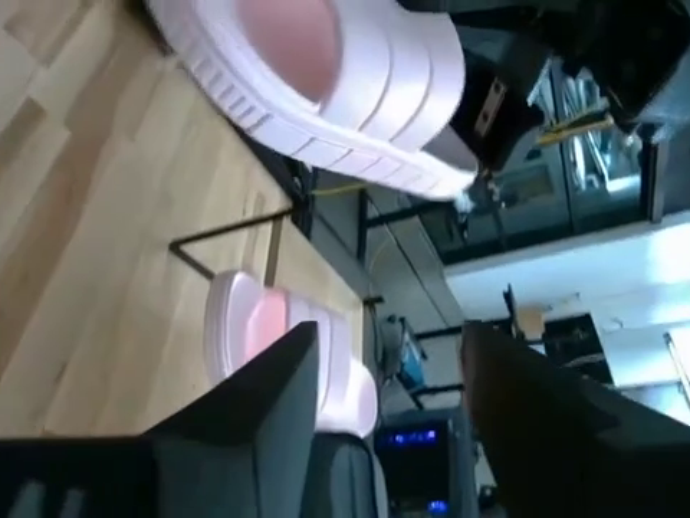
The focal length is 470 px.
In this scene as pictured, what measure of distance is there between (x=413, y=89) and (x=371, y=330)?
10.970 feet

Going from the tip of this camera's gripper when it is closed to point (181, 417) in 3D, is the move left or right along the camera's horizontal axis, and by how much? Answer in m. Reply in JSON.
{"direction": "left", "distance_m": 0.035}

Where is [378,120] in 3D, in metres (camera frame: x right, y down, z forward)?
(0.014, -0.058, 0.195)

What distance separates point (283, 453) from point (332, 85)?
0.487 feet

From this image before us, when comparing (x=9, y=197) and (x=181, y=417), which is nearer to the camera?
(x=181, y=417)

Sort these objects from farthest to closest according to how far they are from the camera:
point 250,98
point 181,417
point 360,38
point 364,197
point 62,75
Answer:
1. point 364,197
2. point 62,75
3. point 360,38
4. point 250,98
5. point 181,417

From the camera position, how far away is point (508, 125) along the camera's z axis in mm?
300

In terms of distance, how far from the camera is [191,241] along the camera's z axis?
20.64 inches

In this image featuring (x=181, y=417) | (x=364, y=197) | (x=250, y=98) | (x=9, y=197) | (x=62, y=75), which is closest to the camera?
(x=181, y=417)

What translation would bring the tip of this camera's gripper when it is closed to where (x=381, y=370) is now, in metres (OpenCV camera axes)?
(0.264, 0.814, 3.370)

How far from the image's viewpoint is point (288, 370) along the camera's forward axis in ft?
0.254

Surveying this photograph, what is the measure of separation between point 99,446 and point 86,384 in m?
0.425

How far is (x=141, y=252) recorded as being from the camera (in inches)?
19.24

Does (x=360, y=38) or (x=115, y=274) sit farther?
(x=115, y=274)

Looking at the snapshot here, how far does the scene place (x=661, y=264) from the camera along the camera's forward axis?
4.854 meters

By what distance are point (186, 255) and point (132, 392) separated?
16.8 centimetres

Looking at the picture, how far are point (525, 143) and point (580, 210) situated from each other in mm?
5460

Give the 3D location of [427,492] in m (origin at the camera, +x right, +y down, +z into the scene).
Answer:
(0.506, 1.426, 2.816)

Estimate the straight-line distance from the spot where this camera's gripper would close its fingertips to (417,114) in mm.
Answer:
125

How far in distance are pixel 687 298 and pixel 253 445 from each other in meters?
6.059

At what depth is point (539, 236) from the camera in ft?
17.490

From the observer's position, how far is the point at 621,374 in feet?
15.916

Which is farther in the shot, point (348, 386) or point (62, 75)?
point (62, 75)

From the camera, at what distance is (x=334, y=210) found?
3.365m

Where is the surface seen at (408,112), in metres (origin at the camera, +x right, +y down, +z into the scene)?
(0.028, -0.063, 0.200)

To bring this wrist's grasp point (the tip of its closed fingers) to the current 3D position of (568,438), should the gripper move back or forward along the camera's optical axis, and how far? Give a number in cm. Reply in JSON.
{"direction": "back", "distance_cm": 4.6}

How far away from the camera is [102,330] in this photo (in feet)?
1.395
